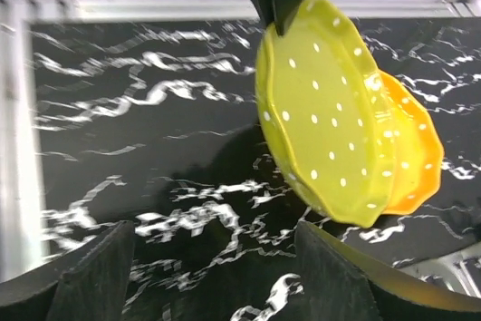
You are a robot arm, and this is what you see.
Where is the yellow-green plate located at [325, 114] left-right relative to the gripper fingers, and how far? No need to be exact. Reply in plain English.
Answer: The horizontal offset in the image from the tool tip to the yellow-green plate located at [325, 114] is 9 centimeters right.
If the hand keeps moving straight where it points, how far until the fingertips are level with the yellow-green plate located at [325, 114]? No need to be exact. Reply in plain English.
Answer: The yellow-green plate located at [325, 114] lies ahead of the gripper tips, along the gripper axis, by 16 centimeters.
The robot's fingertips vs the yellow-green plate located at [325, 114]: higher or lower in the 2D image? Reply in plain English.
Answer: In the 2D image, the robot's fingertips appear lower than the yellow-green plate located at [325, 114].
